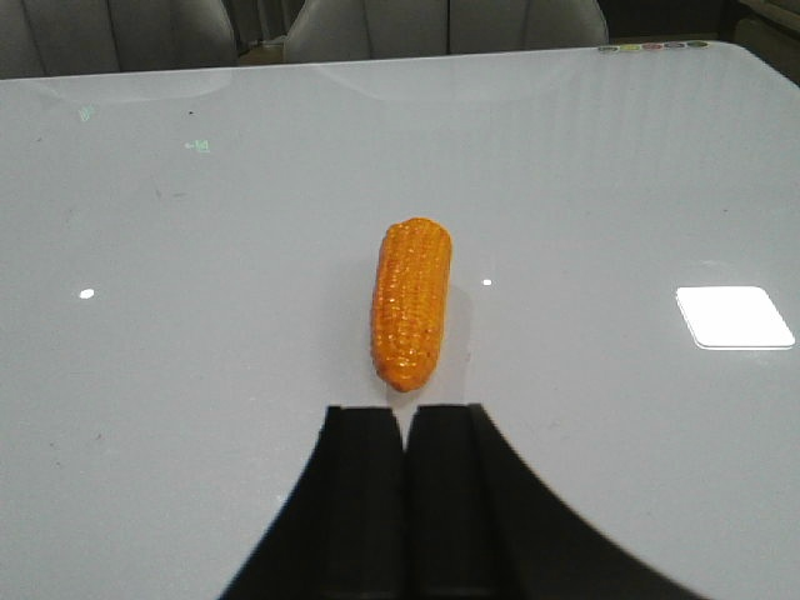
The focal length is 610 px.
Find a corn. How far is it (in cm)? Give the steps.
Location: (409, 299)
Edge pixels: (372, 300), (445, 307)
Span in pixels = sqrt((445 - 372)^2 + (307 - 300)^2) = 73 px
Actual span ≈ 4.1 cm
Depth = focal length * actual span / span in pixels = 610 * 4.1 / 73 = 34.3 cm
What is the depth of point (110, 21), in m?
1.12
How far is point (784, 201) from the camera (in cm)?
46.3
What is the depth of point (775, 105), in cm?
61.0
